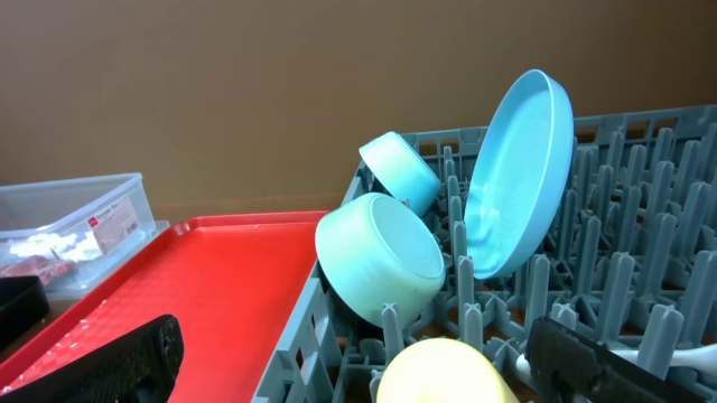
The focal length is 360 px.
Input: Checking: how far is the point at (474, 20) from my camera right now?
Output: 499 millimeters
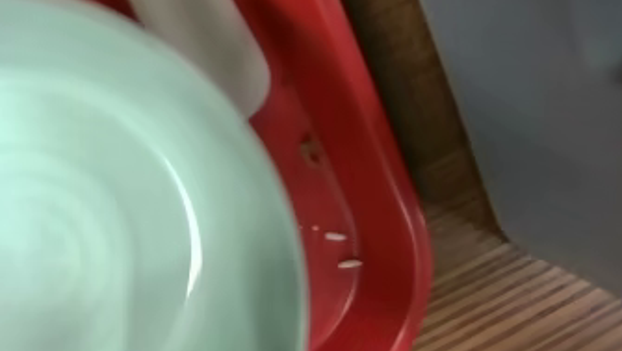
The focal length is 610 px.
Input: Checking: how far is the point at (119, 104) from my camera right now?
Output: 122 millimeters
